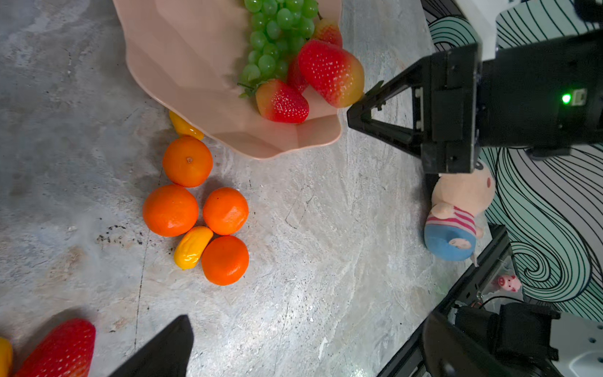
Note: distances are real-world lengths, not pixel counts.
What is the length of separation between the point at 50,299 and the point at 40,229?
50 millimetres

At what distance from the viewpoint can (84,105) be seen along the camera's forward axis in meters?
0.22

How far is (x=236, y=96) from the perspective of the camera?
0.915 feet

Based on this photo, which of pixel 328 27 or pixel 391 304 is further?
pixel 391 304

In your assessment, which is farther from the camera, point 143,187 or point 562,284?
point 562,284

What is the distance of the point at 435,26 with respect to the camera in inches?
22.92

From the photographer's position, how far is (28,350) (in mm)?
182

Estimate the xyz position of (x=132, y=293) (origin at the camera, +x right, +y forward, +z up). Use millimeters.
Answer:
(-144, 215, -84)

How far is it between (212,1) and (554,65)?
1.000 feet

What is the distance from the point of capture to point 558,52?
0.12 meters

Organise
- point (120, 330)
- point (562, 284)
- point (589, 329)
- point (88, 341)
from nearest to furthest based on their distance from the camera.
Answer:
1. point (88, 341)
2. point (120, 330)
3. point (589, 329)
4. point (562, 284)

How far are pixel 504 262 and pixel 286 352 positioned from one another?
576 millimetres

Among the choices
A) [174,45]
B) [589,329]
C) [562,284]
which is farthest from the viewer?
[562,284]

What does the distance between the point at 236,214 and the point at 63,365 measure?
0.15 metres

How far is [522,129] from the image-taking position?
133mm

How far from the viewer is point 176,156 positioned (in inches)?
8.67

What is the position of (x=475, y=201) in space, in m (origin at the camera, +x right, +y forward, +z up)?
(0.279, 0.380, -0.019)

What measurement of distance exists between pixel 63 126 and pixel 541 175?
78.3cm

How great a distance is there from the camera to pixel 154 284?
224mm

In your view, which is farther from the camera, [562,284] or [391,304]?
[562,284]

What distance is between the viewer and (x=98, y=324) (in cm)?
20.2

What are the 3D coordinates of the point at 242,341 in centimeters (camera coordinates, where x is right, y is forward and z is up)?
(-6.0, 25.4, -14.7)

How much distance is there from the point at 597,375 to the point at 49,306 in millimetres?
525
